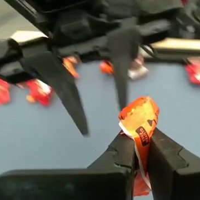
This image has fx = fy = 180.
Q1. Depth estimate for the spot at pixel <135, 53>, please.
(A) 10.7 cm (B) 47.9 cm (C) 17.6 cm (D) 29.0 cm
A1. (C)

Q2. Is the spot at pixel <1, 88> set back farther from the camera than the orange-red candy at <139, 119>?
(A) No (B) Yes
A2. (B)

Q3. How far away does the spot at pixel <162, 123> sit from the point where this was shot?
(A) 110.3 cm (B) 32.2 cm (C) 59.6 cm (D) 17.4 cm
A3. (B)

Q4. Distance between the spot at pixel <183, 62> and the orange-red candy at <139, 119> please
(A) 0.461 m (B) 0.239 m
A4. (A)

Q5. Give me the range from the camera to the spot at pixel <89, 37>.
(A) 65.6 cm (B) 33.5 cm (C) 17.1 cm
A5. (C)

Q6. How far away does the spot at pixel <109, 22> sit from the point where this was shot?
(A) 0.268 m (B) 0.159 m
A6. (B)

